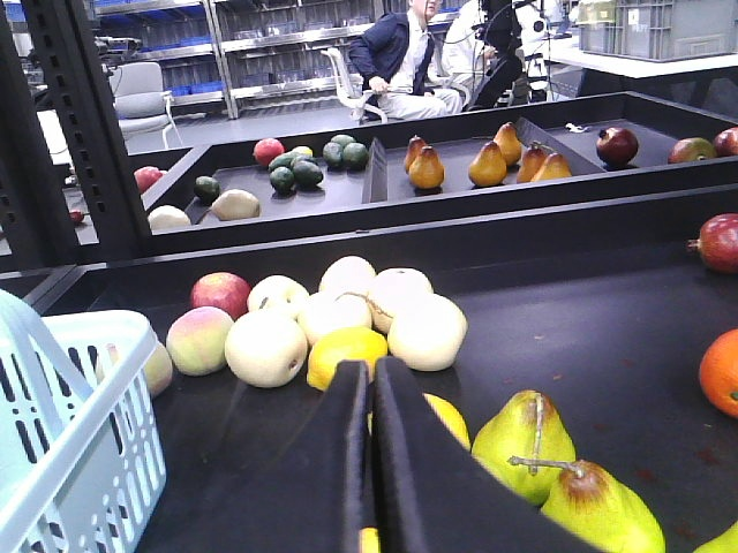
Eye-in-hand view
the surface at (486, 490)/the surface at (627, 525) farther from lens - The surface at (627, 525).
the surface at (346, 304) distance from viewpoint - 0.636 meters.
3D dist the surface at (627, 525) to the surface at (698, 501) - 0.123 meters.
